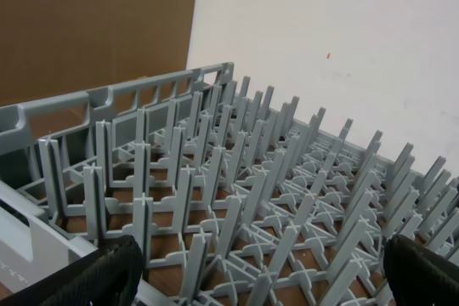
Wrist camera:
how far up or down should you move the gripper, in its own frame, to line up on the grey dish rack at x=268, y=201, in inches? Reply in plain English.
In the tool frame, the vertical correction needed to align with the grey dish rack at x=268, y=201 is 5 inches down.
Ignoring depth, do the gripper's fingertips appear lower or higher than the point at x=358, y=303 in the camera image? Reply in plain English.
In the camera image, the gripper's fingertips appear higher than the point at x=358, y=303.
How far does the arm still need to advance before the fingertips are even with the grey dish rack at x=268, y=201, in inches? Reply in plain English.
Only counting the approach direction, the grey dish rack at x=268, y=201 is forward of the fingertip plane by 9 inches.
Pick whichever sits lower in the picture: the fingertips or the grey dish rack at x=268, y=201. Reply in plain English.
The fingertips are lower in the picture.
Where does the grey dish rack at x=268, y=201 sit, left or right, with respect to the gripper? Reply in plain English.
With the gripper as reference, the grey dish rack at x=268, y=201 sits to the right.
